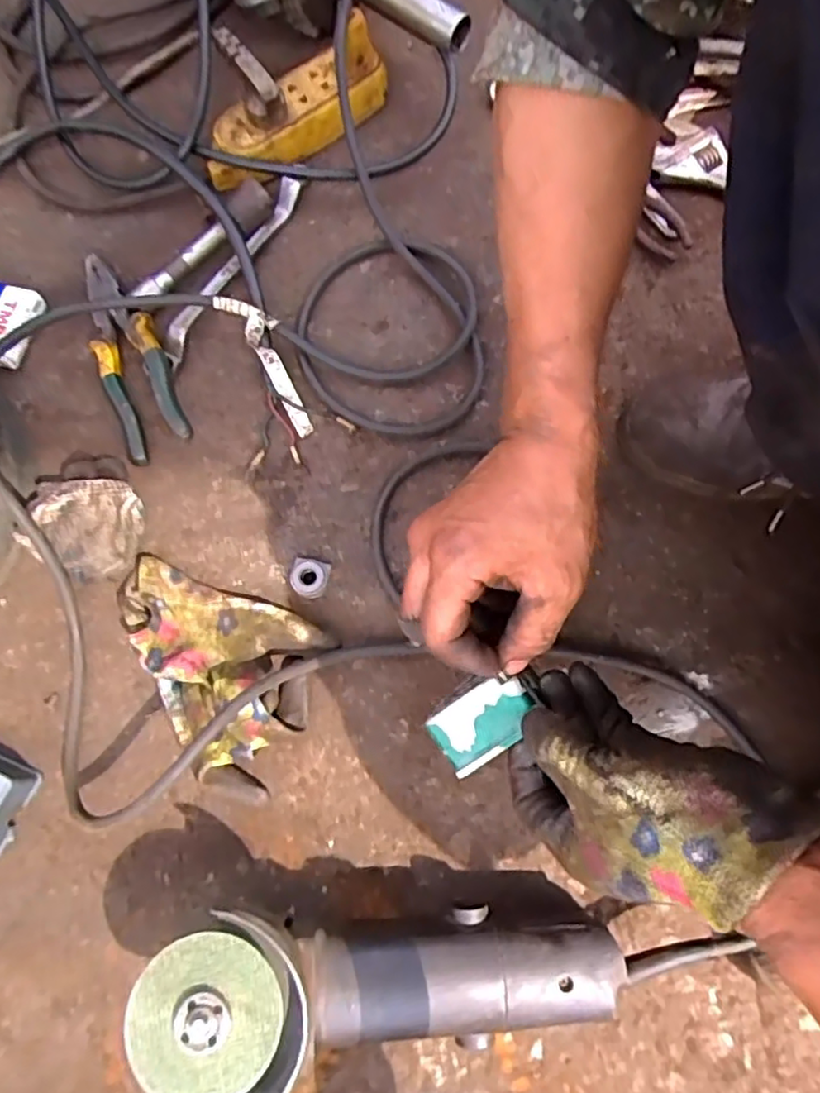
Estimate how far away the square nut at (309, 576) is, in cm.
48.5
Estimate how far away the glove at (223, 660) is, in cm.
46.2
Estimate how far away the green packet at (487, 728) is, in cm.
36.8
